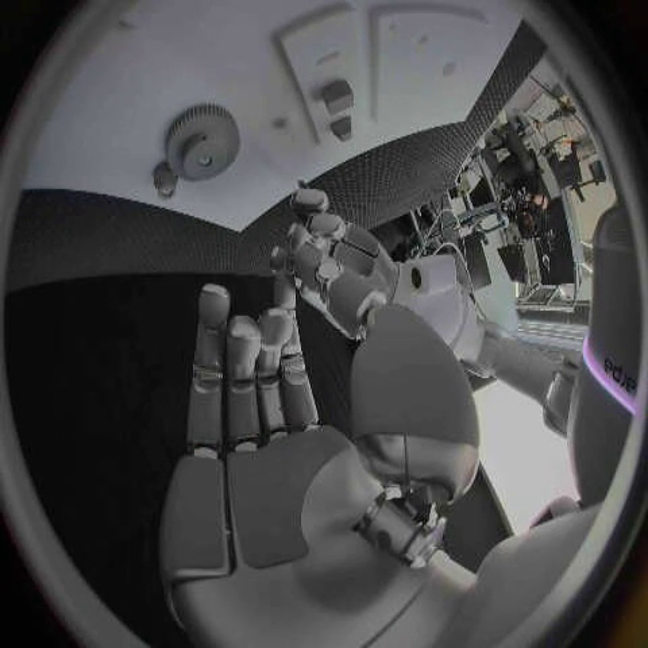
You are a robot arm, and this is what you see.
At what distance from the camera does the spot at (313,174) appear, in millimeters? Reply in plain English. Measured from the camera, the spot at (313,174) is 218 mm away.
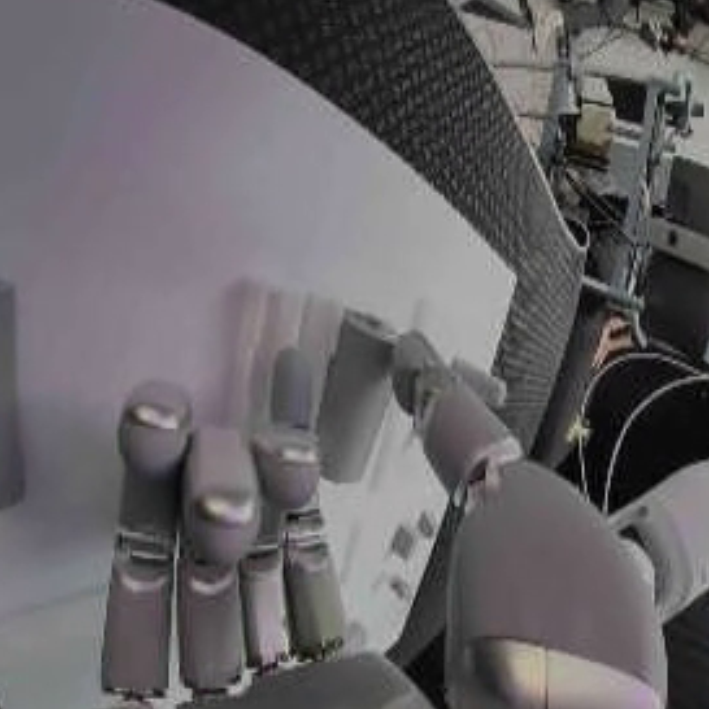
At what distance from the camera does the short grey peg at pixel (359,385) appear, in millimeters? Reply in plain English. Measured from the camera, the short grey peg at pixel (359,385) is 149 mm away.
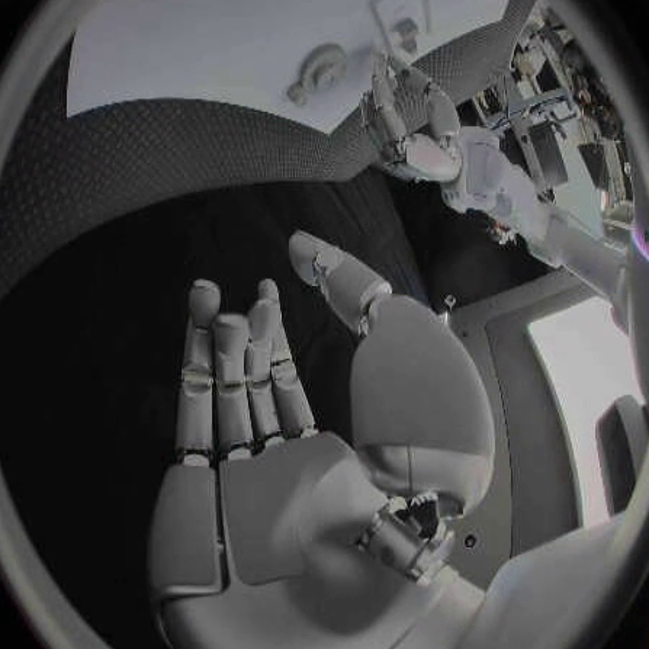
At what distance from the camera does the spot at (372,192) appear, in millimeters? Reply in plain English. Measured from the camera, the spot at (372,192) is 1811 mm away.
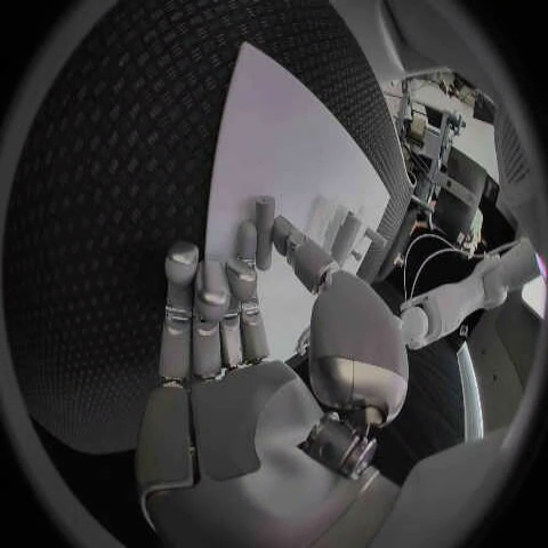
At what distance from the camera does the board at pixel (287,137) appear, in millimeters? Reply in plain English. Measured from the camera, the board at pixel (287,137) is 102 mm away.
